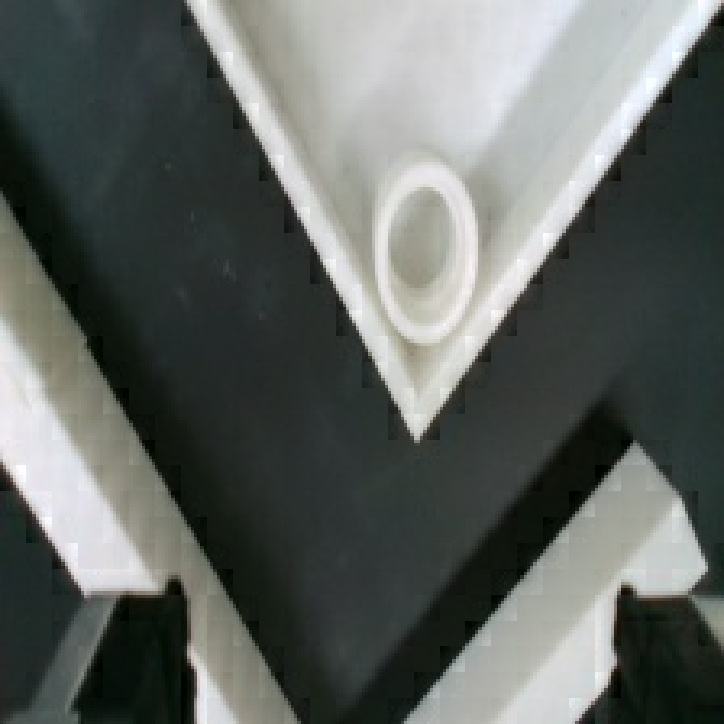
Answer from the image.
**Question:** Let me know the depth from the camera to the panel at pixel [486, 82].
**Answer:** 0.176 m

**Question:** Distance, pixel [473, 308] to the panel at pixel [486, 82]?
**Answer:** 0.048 m

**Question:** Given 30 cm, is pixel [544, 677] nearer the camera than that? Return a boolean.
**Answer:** true

